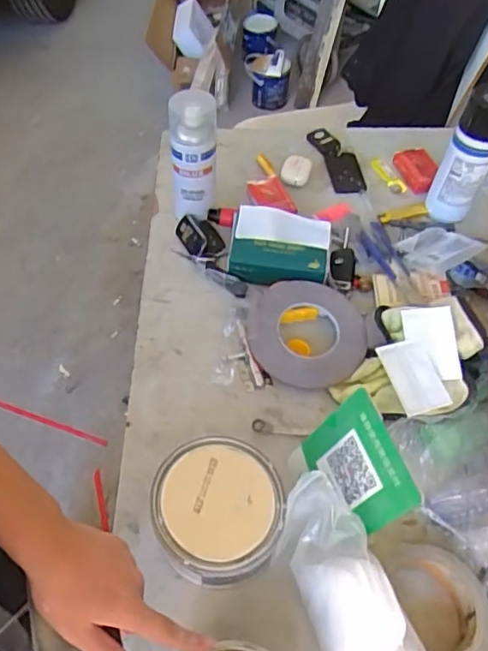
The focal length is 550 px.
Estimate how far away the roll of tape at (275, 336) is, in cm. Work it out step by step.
Endpoints: (245, 333), (367, 333)
Real size ≈ 15.8 cm
Size in the image = 367 - 245 = 122 px
Depth = focal length * real size / size in the image = 550 * 15.8 / 122 = 71.2 cm
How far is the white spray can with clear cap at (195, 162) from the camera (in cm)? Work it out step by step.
Endpoints: (192, 88), (192, 215)
Real size ≈ 18.3 cm
Size in the image = 215 - 88 = 127 px
Depth = focal length * real size / size in the image = 550 * 18.3 / 127 = 79.3 cm
